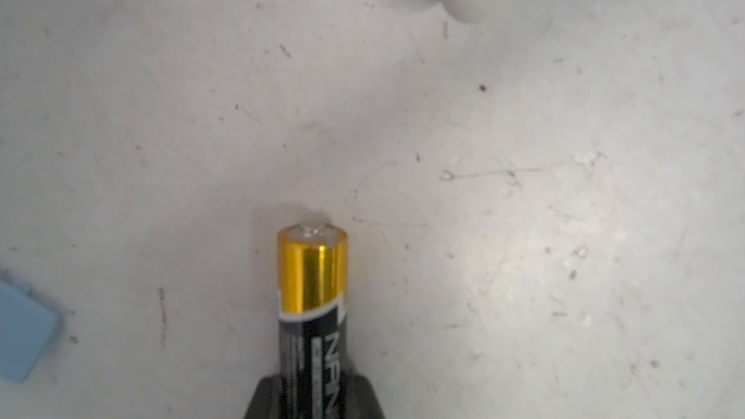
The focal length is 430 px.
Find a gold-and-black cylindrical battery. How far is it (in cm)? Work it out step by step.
Position in the image: (312, 246)
Edges: (280, 354), (343, 354)
Size in the image = 343 - 280 = 63 px
True size ≈ 1.3 cm
Depth = focal length · true size / size in the image = 430 · 1.3 / 63 = 8.9 cm
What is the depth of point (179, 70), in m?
0.089
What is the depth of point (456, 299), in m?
0.092
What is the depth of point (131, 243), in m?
0.096
